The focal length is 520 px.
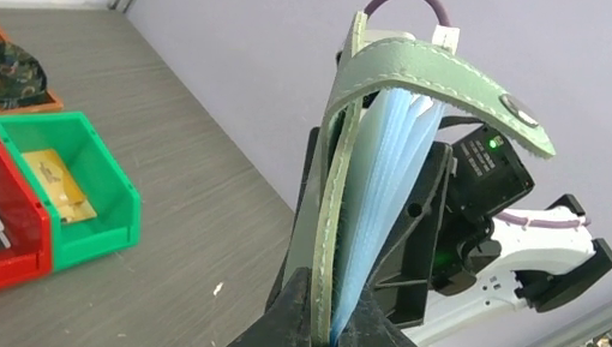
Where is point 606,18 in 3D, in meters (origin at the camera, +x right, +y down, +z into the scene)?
(0.424, -0.218, 0.725)

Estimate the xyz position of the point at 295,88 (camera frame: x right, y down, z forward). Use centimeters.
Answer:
(-1.7, -15.2, 95.7)

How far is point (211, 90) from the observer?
3.390 ft

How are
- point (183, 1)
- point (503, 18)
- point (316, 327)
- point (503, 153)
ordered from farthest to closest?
point (183, 1) > point (503, 18) > point (503, 153) > point (316, 327)

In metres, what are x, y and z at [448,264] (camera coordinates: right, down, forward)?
(0.111, 0.071, 0.396)

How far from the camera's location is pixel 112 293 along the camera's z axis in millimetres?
631

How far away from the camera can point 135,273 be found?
673mm

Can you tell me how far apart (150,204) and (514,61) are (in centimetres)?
58.6

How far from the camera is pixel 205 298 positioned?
2.362ft

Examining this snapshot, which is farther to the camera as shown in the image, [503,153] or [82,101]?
[82,101]

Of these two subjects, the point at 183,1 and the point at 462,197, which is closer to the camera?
the point at 462,197

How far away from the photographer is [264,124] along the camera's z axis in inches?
39.44

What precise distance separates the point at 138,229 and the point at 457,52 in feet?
1.786

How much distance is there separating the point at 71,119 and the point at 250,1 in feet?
1.374

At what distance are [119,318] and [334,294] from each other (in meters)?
0.573

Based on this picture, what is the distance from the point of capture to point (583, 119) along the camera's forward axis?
2.507 feet

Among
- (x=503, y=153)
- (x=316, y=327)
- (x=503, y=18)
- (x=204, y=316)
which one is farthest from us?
(x=503, y=18)

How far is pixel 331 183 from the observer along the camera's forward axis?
0.118m

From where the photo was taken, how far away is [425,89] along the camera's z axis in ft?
0.365

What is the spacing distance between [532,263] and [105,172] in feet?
1.686

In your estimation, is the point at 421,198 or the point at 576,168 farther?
the point at 576,168

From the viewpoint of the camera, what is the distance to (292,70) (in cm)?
95.2

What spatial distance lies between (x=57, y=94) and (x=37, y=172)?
0.182 m
